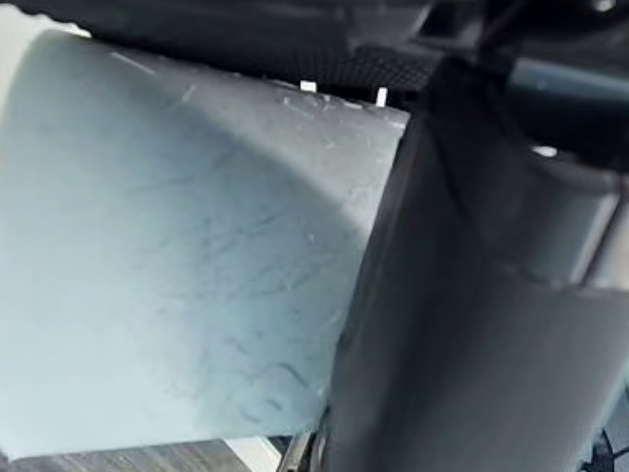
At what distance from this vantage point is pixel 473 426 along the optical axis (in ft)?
0.201

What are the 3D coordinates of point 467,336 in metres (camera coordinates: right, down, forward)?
(0.018, 0.011, 0.057)

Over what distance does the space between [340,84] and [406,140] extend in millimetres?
31

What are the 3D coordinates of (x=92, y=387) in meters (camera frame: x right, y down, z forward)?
(-0.034, 0.023, 0.083)

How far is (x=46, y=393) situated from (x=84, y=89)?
0.047 meters

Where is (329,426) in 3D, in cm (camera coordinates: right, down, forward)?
(0.3, 3.0, 8.2)

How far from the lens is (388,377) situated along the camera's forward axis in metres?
0.066

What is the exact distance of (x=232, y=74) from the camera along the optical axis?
85 millimetres

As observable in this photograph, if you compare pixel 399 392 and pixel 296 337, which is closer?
pixel 399 392

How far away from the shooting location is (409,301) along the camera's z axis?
61mm

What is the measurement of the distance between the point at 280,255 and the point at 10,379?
44 mm

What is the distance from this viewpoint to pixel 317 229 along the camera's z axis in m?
0.085

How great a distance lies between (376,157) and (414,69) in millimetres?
20

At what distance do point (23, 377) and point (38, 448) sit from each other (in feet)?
0.041

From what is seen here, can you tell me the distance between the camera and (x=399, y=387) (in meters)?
0.065

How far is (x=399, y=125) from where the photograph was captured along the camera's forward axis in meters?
0.090

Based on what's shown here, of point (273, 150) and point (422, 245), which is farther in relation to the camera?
point (273, 150)

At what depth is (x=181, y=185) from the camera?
0.268ft

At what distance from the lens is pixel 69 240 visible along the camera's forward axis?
80 mm

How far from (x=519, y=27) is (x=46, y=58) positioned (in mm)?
69
